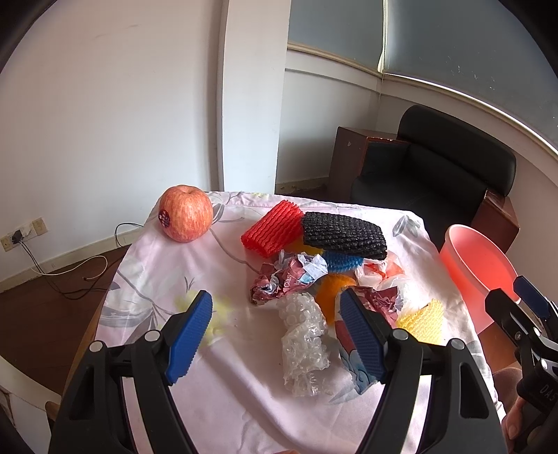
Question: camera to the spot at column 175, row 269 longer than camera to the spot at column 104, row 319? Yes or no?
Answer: yes

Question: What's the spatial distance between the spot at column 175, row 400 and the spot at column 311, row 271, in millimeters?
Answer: 181

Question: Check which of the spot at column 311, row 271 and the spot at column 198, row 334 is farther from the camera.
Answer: spot at column 311, row 271

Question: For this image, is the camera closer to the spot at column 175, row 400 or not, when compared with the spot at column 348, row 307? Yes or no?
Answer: no

